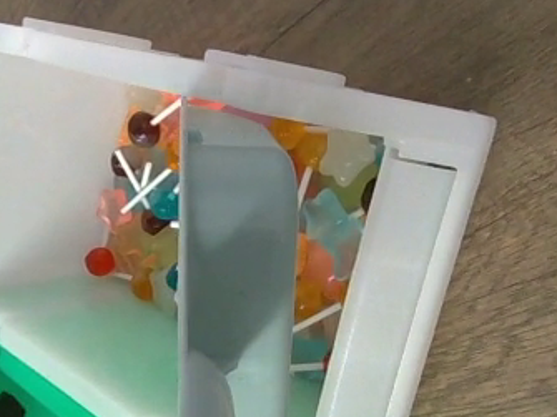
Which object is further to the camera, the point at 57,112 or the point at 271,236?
the point at 57,112

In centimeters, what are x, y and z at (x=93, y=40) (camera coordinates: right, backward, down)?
(-5.9, -20.2, -5.3)

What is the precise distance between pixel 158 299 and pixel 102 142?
7.7 cm

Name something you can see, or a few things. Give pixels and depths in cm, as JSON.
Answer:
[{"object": "white bin", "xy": [0, 170], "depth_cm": 26.1}, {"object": "candies", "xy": [316, 263], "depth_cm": 23.4}, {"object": "scoop", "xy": [235, 255], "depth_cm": 11.9}]

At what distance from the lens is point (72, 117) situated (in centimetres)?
27.7

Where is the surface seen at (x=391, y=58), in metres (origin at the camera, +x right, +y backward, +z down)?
(0.038, -0.230, -0.051)

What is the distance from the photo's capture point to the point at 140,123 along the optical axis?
0.274 m

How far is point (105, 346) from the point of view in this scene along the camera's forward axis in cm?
23.5

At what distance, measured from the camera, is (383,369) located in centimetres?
19.4

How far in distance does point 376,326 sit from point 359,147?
0.062 meters

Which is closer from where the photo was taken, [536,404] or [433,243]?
[433,243]

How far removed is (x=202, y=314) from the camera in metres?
0.117

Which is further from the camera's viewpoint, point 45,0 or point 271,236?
point 45,0

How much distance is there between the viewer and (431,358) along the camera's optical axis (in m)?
0.228

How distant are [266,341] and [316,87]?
0.072 metres

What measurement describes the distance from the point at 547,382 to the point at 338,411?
0.215 ft

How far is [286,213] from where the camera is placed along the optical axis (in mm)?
124

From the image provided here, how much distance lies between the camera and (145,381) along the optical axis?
21.8 centimetres
